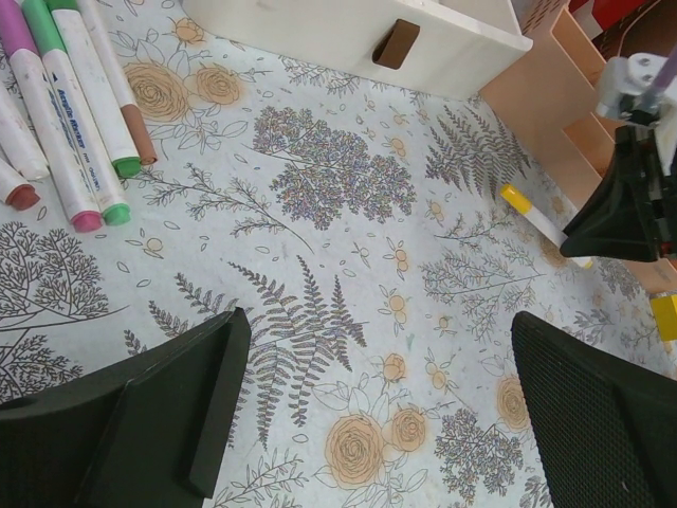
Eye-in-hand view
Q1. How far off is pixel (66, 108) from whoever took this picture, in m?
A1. 0.238

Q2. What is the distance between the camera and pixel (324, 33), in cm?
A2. 31.6

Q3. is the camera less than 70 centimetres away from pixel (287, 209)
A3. yes

